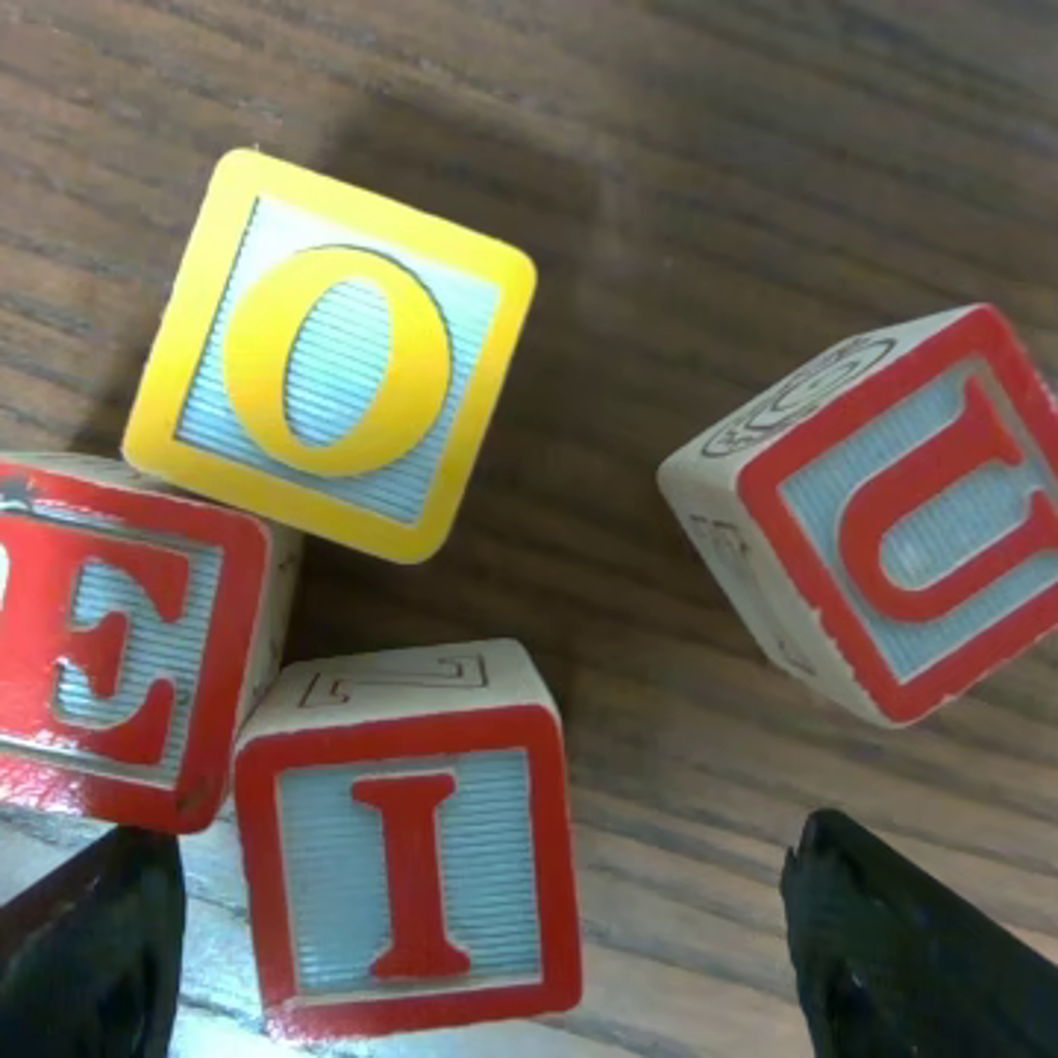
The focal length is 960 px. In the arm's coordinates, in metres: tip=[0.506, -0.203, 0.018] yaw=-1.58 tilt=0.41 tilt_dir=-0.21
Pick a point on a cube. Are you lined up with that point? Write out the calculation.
Cube: pixel (401, 774)
Going straight down, the gripper lands at: (468, 867)
Error right in the picture ≈ -0.006 m
Error up in the picture ≈ 0.012 m
Picture right, in the arm's axes = (cos(yaw), sin(yaw)) = (cos(-1.58), sin(-1.58)) = (-0.009, -1.000)
Picture up, in the arm's axes = (-sin(yaw), cos(yaw)) = (1.000, -0.009)
Move = error right × picture right + error up × picture up = -0.006 × (-0.009, -1.000) + 0.012 × (1.000, -0.009) = (0.012, 0.006) m
New position = tip + move = (0.506, -0.203) + (0.012, 0.006) = (0.518, -0.197) m
Distance to move = √(0.012² + 0.006²) = 0.013 m
Lined up (within 0.02 m)? 0.013 < 0.02, so yes
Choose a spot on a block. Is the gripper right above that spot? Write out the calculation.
Block: pixel (348, 304)
Going straight down, the gripper lands at: (468, 867)
Error right in the picture ≈ -0.011 m
Error up in the picture ≈ 0.053 m
Picture right, in the arm's axes = (cos(yaw), sin(yaw)) = (cos(-1.58), sin(-1.58)) = (-0.009, -1.000)
Picture up, in the arm's axes = (-sin(yaw), cos(yaw)) = (1.000, -0.009)
Move = error right × picture right + error up × picture up = -0.011 × (-0.009, -1.000) + 0.053 × (1.000, -0.009) = (0.053, 0.011) m
New position = tip + move = (0.506, -0.203) + (0.053, 0.011) = (0.559, -0.192) m
Distance to move = √(0.053² + 0.011²) = 0.054 m
Lined up (within 0.02 m)? 0.054 ≥ 0.02, so no
